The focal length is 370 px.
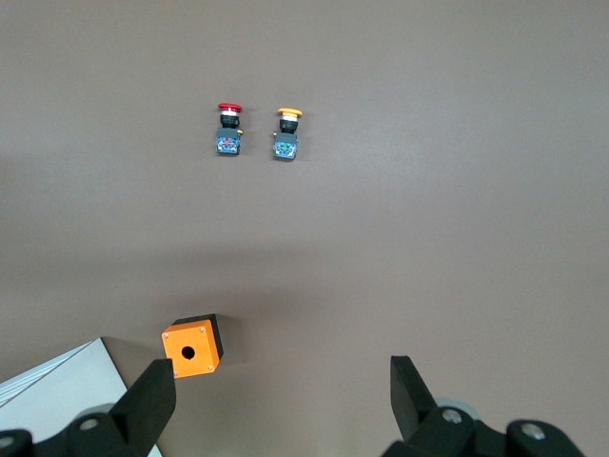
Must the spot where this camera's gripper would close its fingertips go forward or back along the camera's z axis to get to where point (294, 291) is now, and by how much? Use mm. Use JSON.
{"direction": "forward", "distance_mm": 473}

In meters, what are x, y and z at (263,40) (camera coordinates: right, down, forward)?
(-0.070, -0.305, 0.589)

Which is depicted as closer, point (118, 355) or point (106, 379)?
point (106, 379)

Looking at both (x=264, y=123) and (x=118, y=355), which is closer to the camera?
(x=264, y=123)

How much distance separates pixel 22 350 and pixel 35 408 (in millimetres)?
253

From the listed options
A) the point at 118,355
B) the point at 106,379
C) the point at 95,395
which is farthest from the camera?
the point at 118,355

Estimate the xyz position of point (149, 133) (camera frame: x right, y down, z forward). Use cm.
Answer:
(-26.1, -16.0, 60.9)

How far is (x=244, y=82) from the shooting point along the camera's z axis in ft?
1.959

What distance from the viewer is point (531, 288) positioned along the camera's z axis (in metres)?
0.630

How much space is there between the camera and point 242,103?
1.973 ft

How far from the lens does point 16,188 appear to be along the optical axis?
2.041 ft

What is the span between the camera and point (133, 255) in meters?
0.633

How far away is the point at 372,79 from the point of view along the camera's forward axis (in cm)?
59.4

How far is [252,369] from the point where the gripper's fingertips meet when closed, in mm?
534

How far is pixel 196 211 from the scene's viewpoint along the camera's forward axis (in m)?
0.623

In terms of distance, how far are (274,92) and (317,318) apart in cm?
38.7

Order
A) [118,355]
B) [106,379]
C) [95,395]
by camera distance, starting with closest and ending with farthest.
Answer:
[95,395] → [106,379] → [118,355]

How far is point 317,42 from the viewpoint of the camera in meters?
0.588

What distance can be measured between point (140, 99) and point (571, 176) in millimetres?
726

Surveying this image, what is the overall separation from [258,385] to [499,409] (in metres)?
0.436

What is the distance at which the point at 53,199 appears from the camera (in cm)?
62.4

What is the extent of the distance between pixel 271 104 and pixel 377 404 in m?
0.554

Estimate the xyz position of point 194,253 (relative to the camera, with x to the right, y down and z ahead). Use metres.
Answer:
(-0.192, 0.041, 0.631)

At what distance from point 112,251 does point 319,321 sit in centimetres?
37.7

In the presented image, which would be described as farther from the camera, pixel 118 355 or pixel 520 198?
pixel 118 355

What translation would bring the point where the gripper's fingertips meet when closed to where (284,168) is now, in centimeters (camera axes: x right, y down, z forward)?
(-2.5, -16.3, 44.9)

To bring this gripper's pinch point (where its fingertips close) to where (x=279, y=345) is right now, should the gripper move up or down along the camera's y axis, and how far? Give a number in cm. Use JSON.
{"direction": "down", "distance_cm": 14.3}
